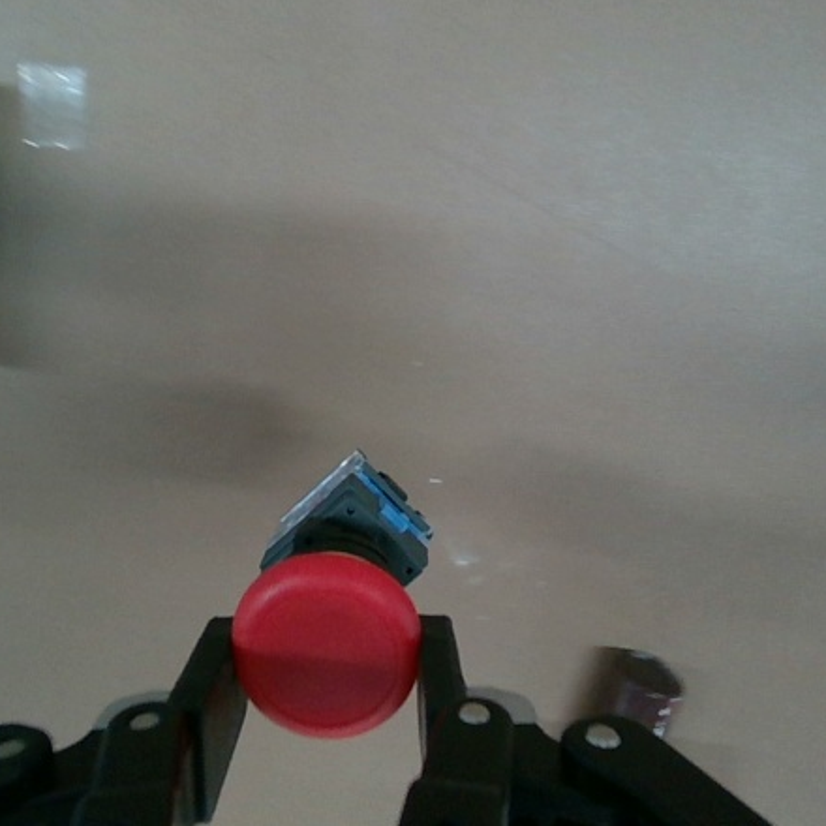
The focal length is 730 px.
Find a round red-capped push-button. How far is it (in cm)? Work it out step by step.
Position in the image: (325, 629)
Edge pixels: (233, 644), (417, 644)
Size in pixels = 417 − 233 = 184 px
True size ≈ 3.7 cm
Depth = focal length × true size ÷ size in pixels = 730 × 3.7 ÷ 184 = 14.7 cm
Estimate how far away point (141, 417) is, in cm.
31.0
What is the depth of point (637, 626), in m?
0.323
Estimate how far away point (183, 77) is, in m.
0.276
